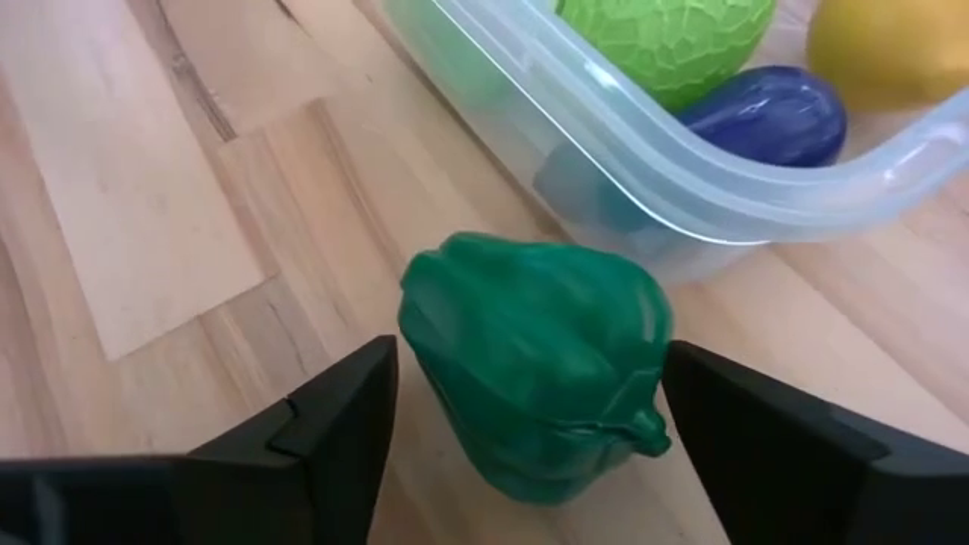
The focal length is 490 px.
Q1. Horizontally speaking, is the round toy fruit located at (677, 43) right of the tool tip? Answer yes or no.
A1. Yes

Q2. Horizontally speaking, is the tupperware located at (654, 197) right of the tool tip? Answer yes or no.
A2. Yes

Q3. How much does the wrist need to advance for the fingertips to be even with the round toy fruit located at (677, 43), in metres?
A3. Approx. 0.034 metres

